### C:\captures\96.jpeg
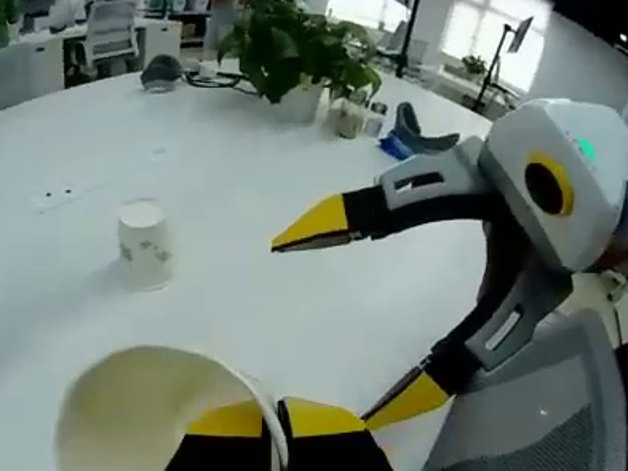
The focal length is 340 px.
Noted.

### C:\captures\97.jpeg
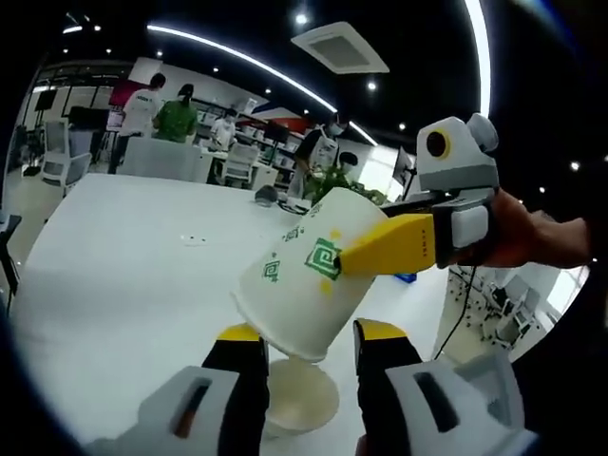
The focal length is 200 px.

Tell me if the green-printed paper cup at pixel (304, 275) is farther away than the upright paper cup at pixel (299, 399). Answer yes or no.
no
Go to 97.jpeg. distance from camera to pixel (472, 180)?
About 11.9 cm from the camera.
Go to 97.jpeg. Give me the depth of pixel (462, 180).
Depth: 12.9 cm.
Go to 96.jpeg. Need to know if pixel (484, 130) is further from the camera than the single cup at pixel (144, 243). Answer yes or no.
yes
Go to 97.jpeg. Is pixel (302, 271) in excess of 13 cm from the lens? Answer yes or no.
no
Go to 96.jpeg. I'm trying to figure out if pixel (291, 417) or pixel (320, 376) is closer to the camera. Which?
I'd say pixel (291, 417).
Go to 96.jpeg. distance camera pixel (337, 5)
It's roughly 493.0 cm from the lens.
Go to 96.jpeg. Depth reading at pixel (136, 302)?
33.0 cm from the camera.
